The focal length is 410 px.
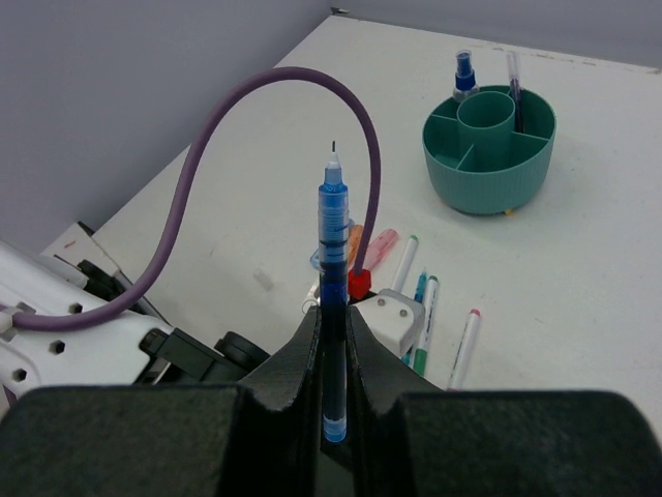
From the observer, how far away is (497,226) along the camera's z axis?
508mm

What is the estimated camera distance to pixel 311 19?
940 mm

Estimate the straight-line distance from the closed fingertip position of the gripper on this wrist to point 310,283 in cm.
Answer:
39.8

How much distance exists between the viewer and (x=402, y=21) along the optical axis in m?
0.844

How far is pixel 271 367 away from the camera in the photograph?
3.56 inches

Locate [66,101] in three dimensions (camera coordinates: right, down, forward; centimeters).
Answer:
(-44.9, -25.1, 66.2)

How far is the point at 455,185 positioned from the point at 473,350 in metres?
0.188

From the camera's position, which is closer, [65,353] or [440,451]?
[440,451]

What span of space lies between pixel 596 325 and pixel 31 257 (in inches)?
18.64

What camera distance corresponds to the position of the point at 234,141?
2.521ft

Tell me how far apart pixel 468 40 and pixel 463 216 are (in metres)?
0.393

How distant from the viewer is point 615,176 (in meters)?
0.496

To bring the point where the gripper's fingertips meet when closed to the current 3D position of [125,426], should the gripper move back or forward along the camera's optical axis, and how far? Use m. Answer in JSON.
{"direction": "back", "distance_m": 0.117}

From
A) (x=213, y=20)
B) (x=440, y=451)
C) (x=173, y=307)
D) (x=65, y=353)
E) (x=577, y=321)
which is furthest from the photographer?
(x=213, y=20)

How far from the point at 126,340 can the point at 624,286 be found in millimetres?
466

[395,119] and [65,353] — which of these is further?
[395,119]

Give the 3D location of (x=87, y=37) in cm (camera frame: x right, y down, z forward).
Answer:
(-40.4, -34.8, 64.5)

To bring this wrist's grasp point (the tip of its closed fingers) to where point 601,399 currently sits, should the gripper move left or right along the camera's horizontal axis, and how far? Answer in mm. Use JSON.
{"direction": "right", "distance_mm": 24}

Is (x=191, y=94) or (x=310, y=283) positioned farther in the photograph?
(x=191, y=94)

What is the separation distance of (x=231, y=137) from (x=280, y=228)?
27.6 cm

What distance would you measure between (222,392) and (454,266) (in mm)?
485

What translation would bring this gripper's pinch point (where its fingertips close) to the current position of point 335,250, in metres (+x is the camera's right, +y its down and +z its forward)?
(0.000, -0.019, -0.020)

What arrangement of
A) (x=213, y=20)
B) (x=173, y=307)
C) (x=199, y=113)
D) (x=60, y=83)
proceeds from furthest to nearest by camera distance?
(x=199, y=113) → (x=213, y=20) → (x=60, y=83) → (x=173, y=307)

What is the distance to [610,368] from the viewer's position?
0.389 meters

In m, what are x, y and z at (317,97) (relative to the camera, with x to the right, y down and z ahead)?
(-0.042, -0.296, 0.766)

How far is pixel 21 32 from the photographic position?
1.929 feet

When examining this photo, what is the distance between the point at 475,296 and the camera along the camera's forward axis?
0.468m
